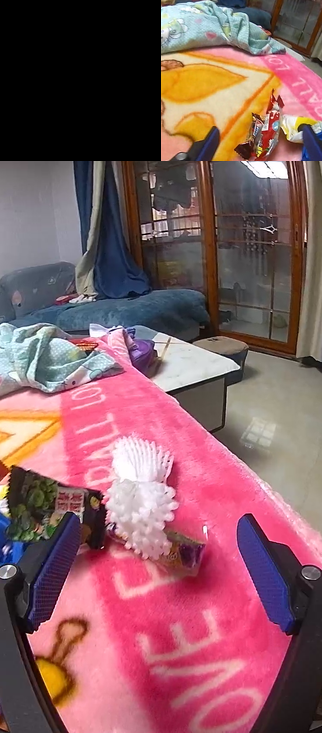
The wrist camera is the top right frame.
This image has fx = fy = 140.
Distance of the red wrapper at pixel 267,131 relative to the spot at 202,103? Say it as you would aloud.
four inches

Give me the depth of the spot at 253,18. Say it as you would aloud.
sixty-eight inches

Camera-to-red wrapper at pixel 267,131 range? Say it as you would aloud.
six inches

